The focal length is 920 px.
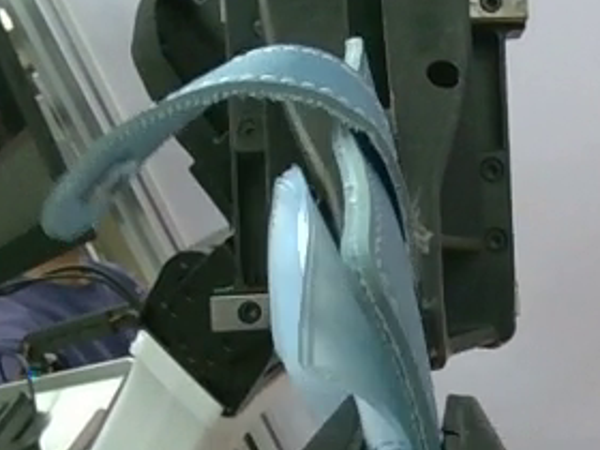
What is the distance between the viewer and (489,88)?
9.47 inches

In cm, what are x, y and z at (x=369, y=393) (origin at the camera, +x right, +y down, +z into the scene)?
(1.0, 2.3, 12.6)

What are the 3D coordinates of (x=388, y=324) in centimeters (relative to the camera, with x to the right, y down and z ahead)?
(1.3, 1.4, 12.7)

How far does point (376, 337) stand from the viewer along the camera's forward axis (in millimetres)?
127

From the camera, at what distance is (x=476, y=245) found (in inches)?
8.94

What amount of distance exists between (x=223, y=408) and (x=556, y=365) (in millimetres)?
366

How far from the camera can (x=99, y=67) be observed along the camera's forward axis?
74.7cm

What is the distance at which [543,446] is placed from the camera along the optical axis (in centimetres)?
70.3

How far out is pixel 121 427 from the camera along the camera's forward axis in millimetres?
439

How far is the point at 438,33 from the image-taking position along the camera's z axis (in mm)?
218

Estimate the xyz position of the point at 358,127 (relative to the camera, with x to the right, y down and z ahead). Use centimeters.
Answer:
(0.9, -1.4, 13.3)

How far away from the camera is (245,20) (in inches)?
9.39

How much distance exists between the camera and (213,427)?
15.77 inches
